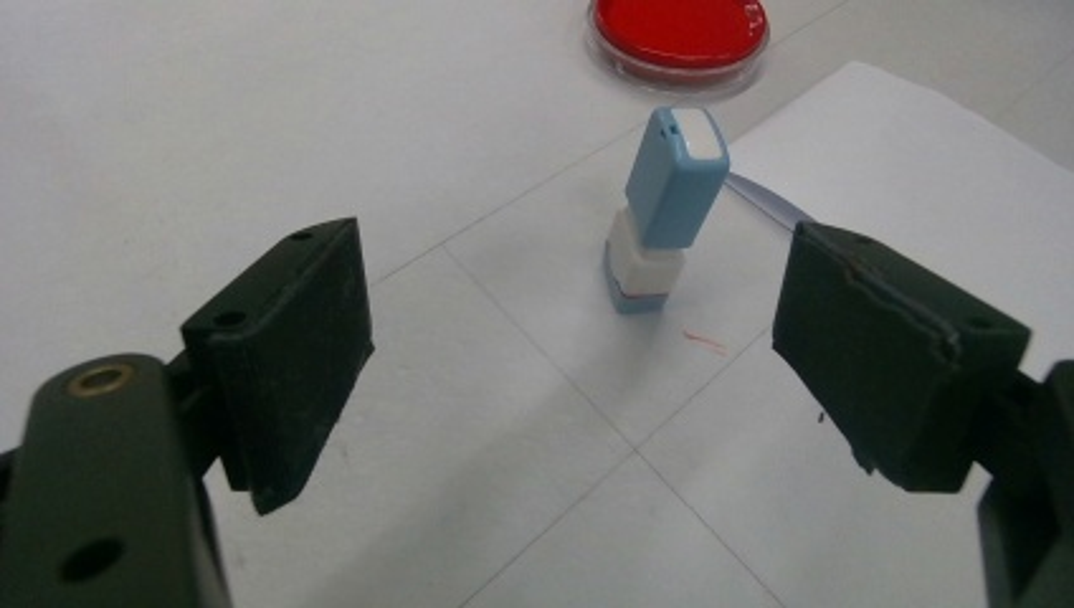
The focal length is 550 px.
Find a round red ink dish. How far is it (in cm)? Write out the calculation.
Pixel: (672, 44)
Endpoints: (591, 45), (763, 45)
Size in pixels = 763 - 591 = 172 px
Physical size ≈ 7.2 cm
Distance = focal length * physical size / size in pixels = 550 * 7.2 / 172 = 23.0 cm
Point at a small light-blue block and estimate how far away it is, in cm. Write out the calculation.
Pixel: (680, 171)
Endpoints: (654, 246), (700, 109)
Size in pixels = sqrt((700 - 654)^2 + (246 - 109)^2) = 145 px
Physical size ≈ 3.5 cm
Distance = focal length * physical size / size in pixels = 550 * 3.5 / 145 = 13.3 cm
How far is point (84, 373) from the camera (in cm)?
6.8
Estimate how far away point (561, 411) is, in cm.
15.5
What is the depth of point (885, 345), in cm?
7.7
